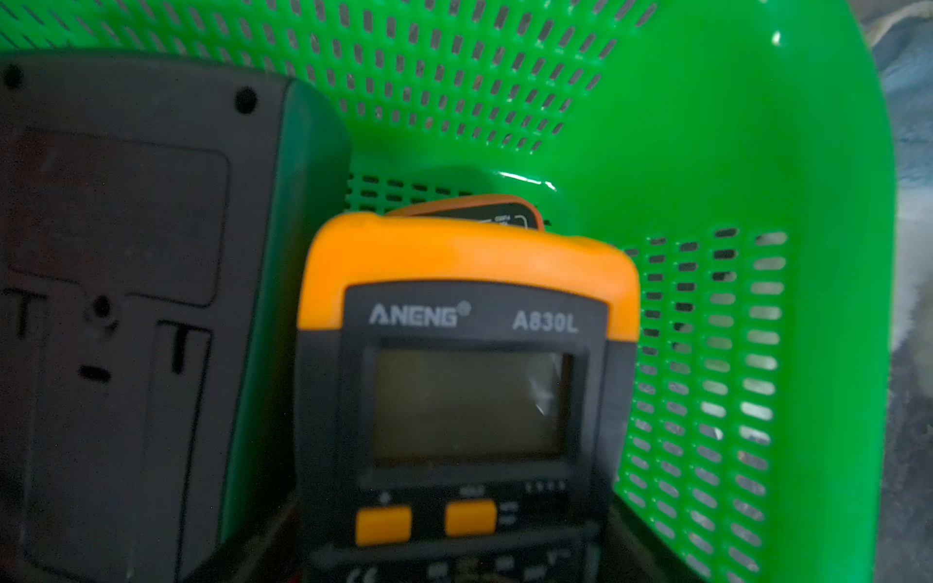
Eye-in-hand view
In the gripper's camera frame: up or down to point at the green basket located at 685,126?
up
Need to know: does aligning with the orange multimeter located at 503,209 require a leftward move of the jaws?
no
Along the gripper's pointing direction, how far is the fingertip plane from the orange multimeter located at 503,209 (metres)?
around 0.068 m
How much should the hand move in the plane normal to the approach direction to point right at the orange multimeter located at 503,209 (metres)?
right 0.020 m, up 0.057 m
